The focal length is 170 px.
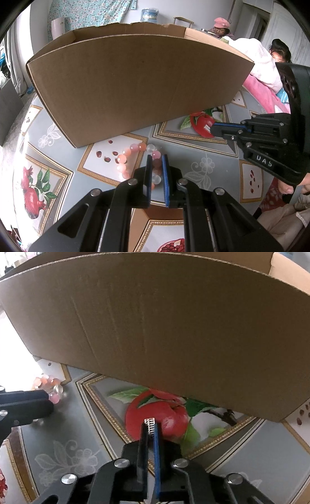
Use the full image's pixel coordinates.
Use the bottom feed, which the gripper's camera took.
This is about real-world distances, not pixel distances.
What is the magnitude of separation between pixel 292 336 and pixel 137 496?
105 mm

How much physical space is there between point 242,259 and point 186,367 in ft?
0.733

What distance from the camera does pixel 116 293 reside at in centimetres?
8.4

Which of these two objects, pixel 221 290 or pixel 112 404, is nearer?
pixel 221 290

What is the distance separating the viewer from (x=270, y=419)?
128 mm

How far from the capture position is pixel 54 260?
0.574 feet

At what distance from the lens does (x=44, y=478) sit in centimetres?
10.3

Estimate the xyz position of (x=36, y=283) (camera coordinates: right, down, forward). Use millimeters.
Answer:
(-83, -69, 88)

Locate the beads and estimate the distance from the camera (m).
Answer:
(49, 386), 0.153 m

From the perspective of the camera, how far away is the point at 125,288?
80mm

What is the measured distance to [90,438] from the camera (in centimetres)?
12.7

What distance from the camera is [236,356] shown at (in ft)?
0.303

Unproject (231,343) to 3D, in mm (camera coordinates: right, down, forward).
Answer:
(41, -19, 86)

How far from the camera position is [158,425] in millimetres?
116

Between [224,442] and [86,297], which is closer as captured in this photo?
[86,297]

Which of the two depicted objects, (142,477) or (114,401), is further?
(114,401)

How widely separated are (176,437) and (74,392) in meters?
0.103

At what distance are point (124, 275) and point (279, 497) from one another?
0.605 ft
